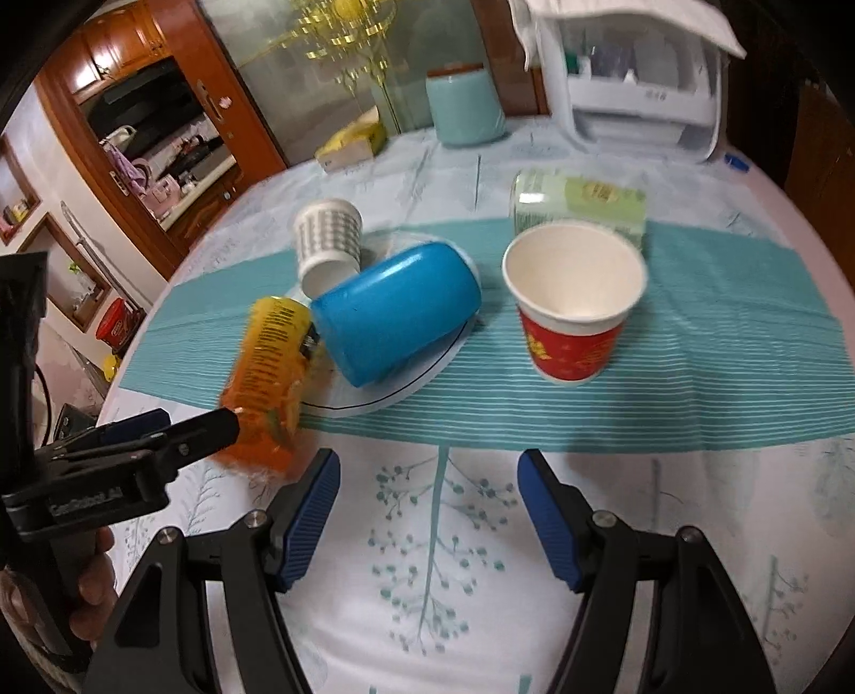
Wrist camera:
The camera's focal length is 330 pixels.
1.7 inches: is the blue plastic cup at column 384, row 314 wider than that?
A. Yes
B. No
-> A
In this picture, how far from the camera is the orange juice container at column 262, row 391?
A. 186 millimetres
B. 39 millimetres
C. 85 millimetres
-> A
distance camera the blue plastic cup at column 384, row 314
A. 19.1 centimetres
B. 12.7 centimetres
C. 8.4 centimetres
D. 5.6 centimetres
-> A
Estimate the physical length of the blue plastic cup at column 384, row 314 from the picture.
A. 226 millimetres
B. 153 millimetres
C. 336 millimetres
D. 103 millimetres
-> D
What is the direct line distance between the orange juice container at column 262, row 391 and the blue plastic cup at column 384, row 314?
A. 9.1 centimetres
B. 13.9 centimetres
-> A
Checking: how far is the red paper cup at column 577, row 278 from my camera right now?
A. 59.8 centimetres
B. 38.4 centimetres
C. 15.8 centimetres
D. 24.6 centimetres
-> C
